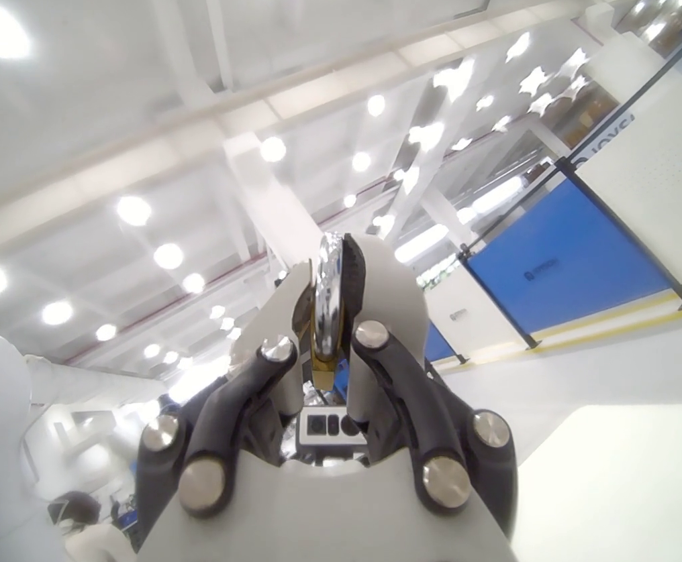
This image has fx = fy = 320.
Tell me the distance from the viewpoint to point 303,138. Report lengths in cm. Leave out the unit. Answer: 404.6
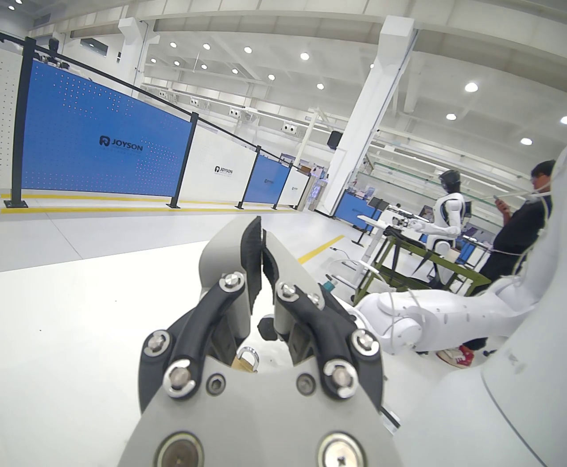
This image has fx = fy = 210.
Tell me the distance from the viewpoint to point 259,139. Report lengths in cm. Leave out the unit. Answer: 799.0
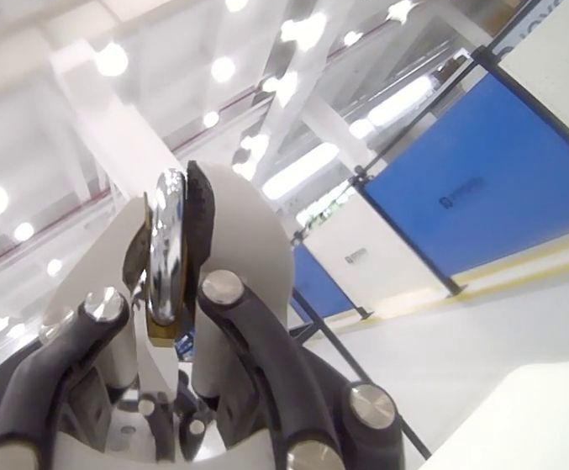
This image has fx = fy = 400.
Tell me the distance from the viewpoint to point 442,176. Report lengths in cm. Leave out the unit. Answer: 289.1
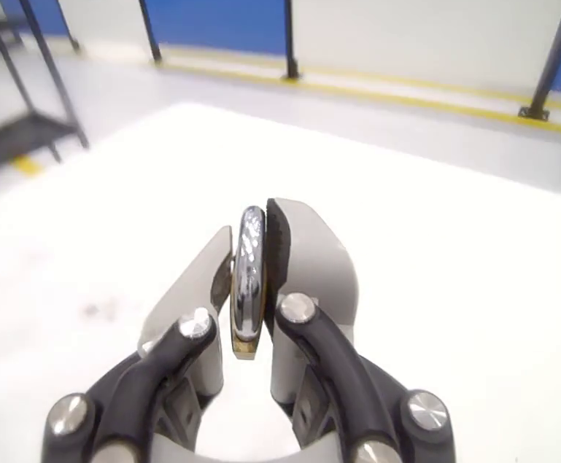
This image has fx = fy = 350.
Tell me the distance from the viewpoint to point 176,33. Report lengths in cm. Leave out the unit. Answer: 280.5
